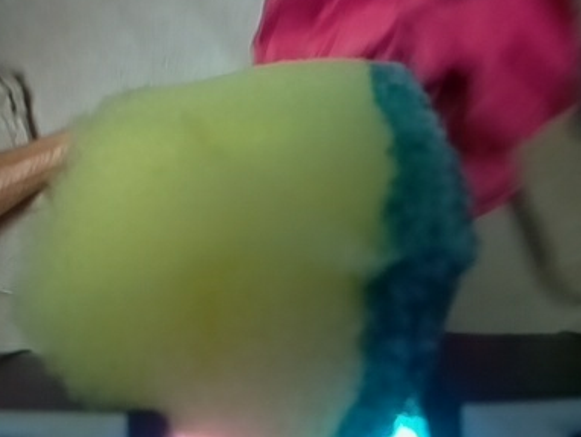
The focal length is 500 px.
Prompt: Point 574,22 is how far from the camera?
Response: Roughly 84 mm.

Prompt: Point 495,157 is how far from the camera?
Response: Roughly 97 mm.

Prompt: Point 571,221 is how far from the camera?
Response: Roughly 128 mm.

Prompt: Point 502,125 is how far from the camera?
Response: Roughly 81 mm.

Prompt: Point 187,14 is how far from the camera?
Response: Roughly 123 mm.

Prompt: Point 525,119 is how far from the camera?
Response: Roughly 82 mm.

